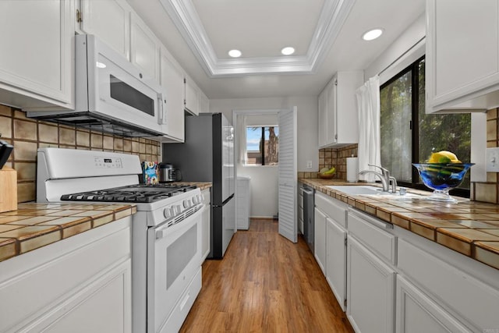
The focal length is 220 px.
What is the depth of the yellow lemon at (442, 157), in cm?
118.1
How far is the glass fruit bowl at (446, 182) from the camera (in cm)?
115.4
